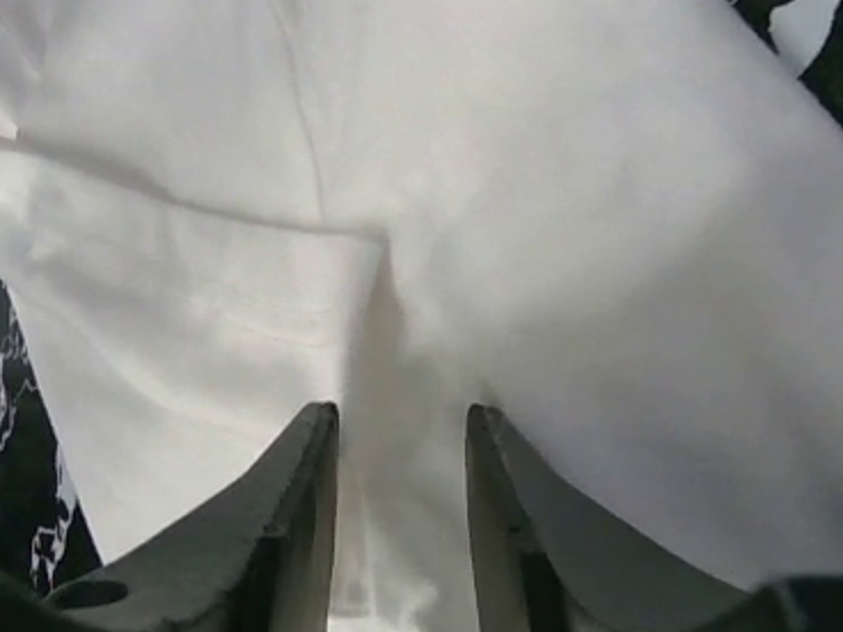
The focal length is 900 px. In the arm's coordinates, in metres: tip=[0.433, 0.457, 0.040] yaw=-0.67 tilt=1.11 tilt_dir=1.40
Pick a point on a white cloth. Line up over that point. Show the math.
White cloth: pixel (337, 101)
Going straight down, the gripper lands at: (458, 418)
Offset right in the picture ≈ -0.028 m
Offset up in the picture ≈ 0.062 m
Picture right, in the arm's axes = (cos(yaw), sin(yaw)) = (cos(-0.67), sin(-0.67)) = (0.784, -0.621)
Picture up, in the arm's axes = (-sin(yaw), cos(yaw)) = (0.621, 0.784)
Move = offset right × picture right + offset up × picture up = -0.028 × (0.784, -0.621) + 0.062 × (0.621, 0.784) = (0.017, 0.066) m
New position = tip + move = (0.433, 0.457) + (0.017, 0.066) = (0.450, 0.523) m
Length of the move = √(0.017² + 0.066²) = 0.068 m
Already lined up (within 0.02 m)? 0.068 ≥ 0.02, so no
